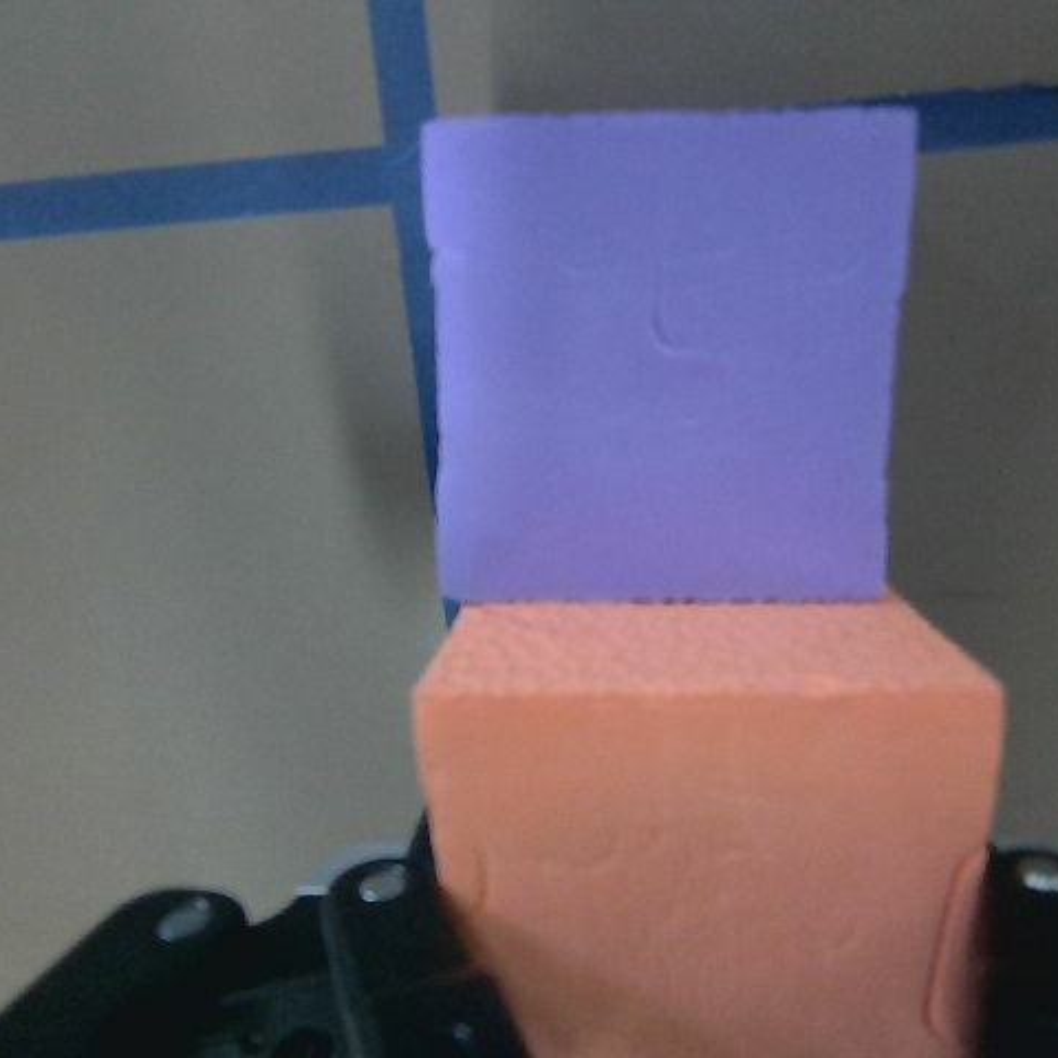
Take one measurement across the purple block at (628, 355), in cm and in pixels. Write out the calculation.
Physical size ≈ 5.6 cm
Endpoints: (438, 357), (896, 354)
Apparent size = √((896 − 438)² + (357 − 354)²) = 458 px
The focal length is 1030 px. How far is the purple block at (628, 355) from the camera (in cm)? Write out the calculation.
Depth = focal length × physical size / apparent size = 1030 × 5.6 / 458 = 12.6 cm
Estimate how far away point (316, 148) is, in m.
0.182
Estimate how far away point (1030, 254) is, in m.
0.181
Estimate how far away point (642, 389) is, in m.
0.126
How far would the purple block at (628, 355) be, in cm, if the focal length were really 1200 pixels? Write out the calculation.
Depth = focal length × physical size / apparent size = 1200 × 5.6 / 458 = 14.7 cm
